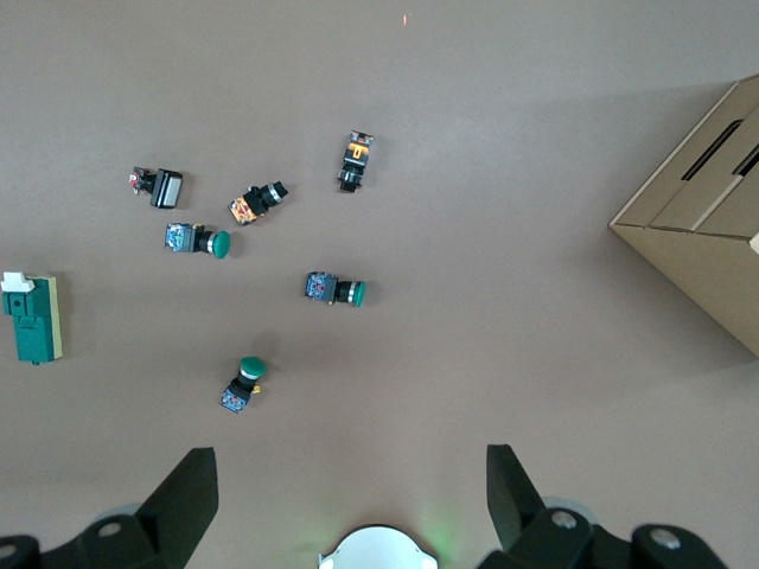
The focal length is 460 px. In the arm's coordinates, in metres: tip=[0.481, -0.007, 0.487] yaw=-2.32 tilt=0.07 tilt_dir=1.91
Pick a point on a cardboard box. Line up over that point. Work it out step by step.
Cardboard box: pixel (713, 238)
Spot straight below the gripper: (381, 267)
Error right in the picture: about 0.322 m
Error up in the picture: about 0.052 m
Picture right, in the arm's axes = (cos(yaw), sin(yaw)) = (cos(-2.32), sin(-2.32)) = (-0.681, -0.732)
Picture up, in the arm's axes = (-sin(yaw), cos(yaw)) = (0.732, -0.681)
Move = error right * picture right + error up * picture up = 0.322 * (-0.681, -0.732) + 0.052 * (0.732, -0.681) = (-0.181, -0.271) m
Goal = tip + move = (0.481, -0.007) + (-0.181, -0.271) = (0.300, -0.278) m
Length of the move = sqrt((-0.181)^2 + (-0.271)^2) = 0.326 m
Lined up before the move (within 0.02 m)? 0.326 >= 0.02, so no
